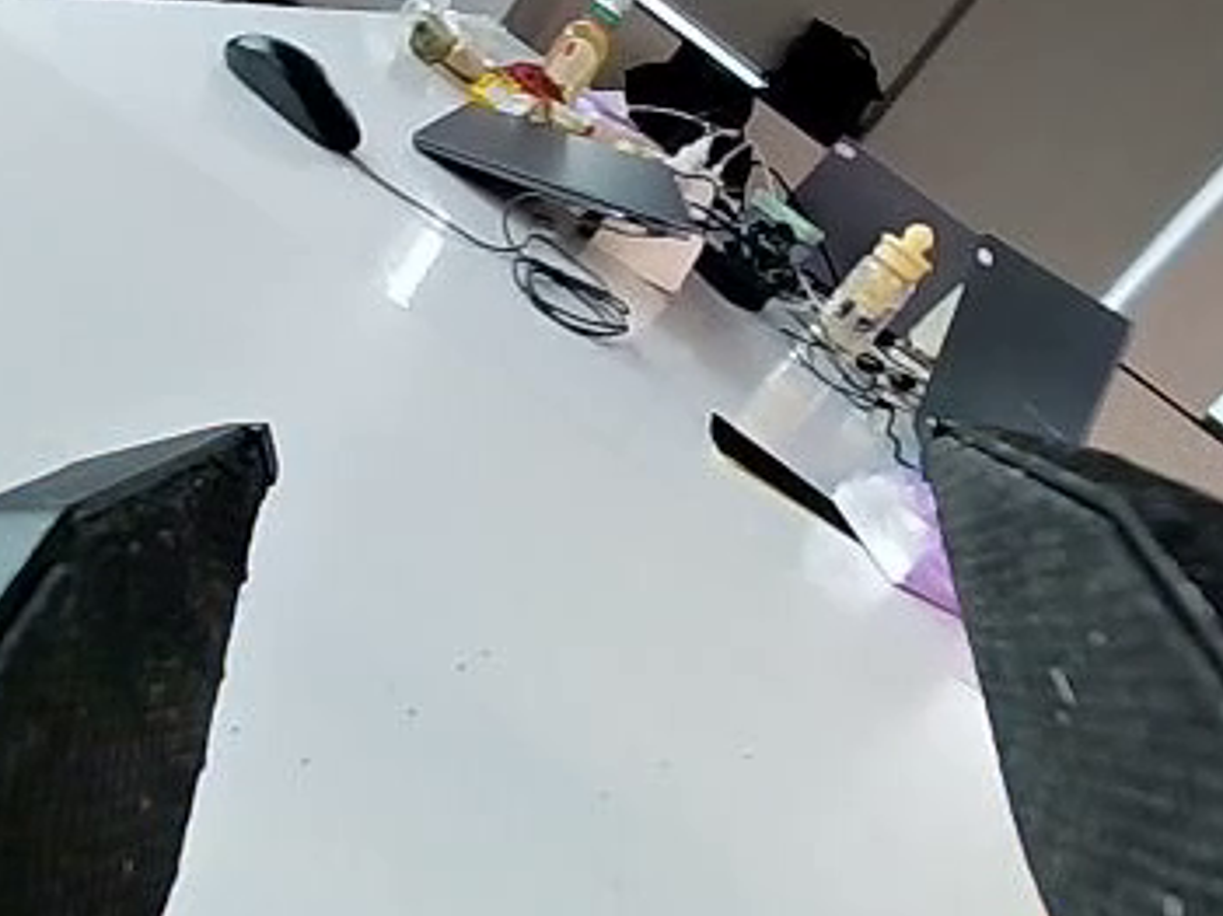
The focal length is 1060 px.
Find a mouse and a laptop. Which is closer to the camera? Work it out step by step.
Mouse: at (274, 68), depth ≈ 67.3 cm
Laptop: at (515, 155), depth ≈ 89.1 cm
Compare the depths: 67.3 < 89.1
Answer: mouse
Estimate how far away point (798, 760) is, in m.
0.404
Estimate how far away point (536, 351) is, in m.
0.608
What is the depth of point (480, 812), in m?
0.274
